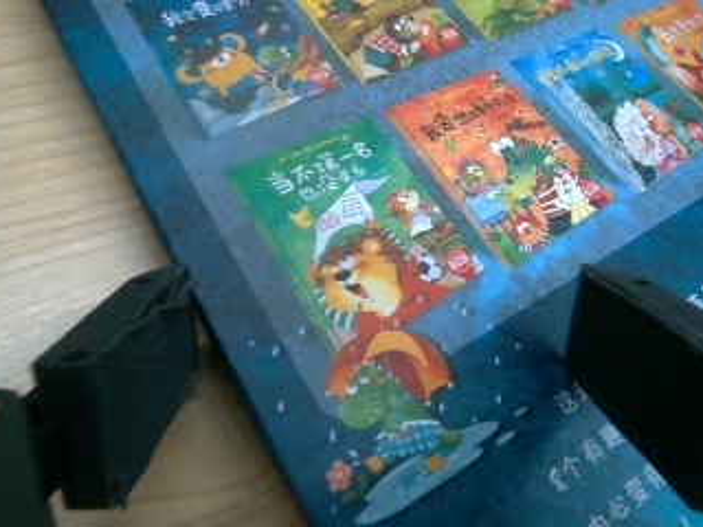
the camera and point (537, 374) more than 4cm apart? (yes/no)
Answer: Yes
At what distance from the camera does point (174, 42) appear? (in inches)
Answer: It's 5.9in away.
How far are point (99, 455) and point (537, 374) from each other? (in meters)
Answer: The distance is about 0.082m.
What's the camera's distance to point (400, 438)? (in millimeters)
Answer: Somewhere near 90mm.
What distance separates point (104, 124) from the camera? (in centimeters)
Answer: About 13.4cm.
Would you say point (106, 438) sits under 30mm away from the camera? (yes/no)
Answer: No
